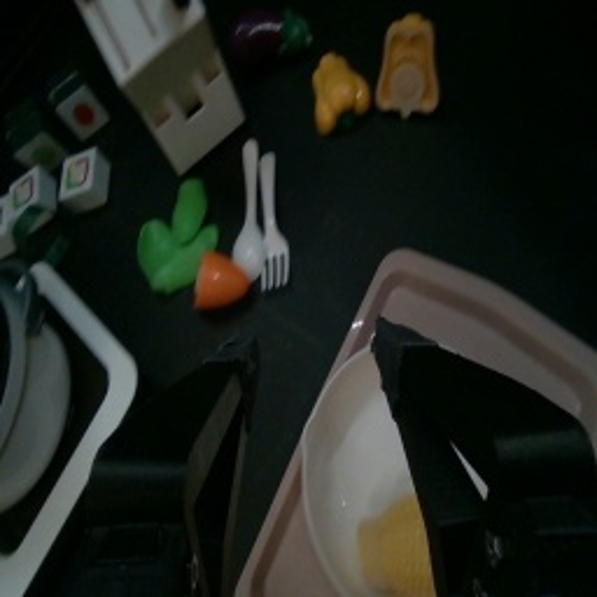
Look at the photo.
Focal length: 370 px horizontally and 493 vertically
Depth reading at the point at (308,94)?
about 13.2 in
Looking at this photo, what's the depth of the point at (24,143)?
about 14.3 in
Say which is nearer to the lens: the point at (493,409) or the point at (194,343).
the point at (493,409)
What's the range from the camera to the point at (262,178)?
about 12.2 in
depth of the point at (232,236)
about 12.1 in
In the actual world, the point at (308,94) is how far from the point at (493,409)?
about 11.8 in
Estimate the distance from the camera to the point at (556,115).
about 10.5 in
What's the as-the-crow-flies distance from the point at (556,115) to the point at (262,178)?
about 8.9 in
